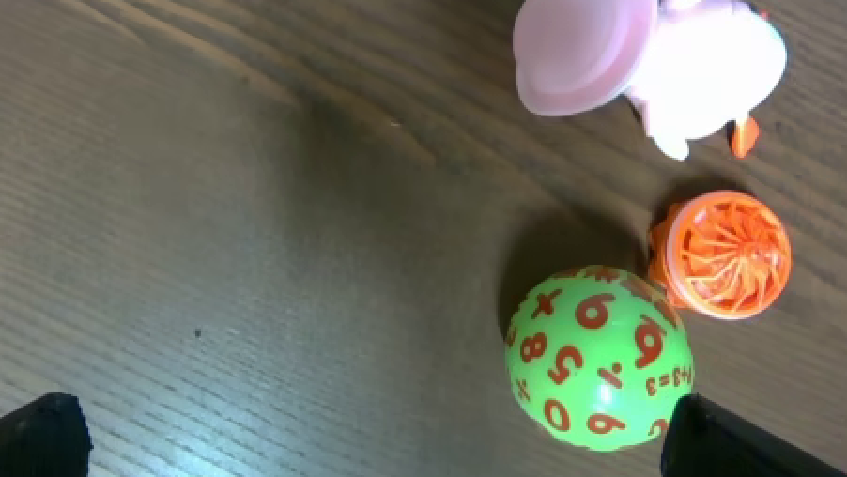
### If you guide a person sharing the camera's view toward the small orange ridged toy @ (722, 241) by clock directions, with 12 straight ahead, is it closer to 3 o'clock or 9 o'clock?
3 o'clock

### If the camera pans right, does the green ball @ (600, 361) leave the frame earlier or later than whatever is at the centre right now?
later

